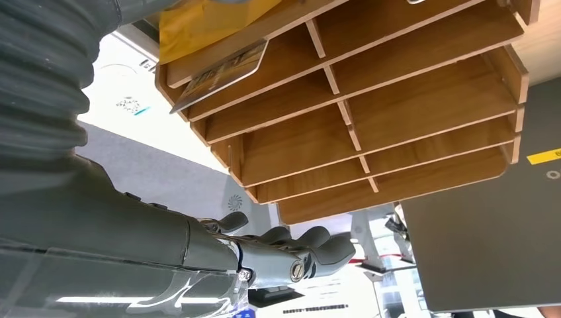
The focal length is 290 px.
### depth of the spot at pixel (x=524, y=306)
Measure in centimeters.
24.9cm

